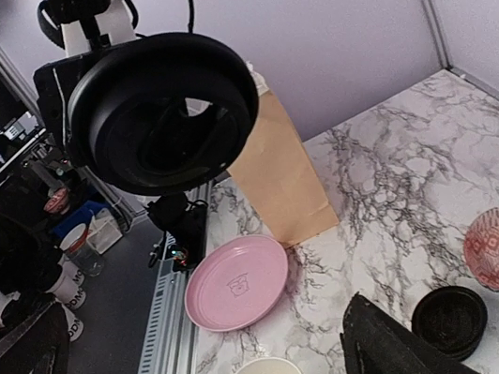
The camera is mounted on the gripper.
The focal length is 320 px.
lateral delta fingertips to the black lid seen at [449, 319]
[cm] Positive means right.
27.6
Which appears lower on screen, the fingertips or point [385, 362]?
point [385, 362]
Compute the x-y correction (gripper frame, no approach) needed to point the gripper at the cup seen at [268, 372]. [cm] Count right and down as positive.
6.7, 23.3
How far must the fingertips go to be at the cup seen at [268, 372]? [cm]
26.0
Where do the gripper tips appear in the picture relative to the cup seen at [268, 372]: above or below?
above
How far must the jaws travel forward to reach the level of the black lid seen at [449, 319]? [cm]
9.2
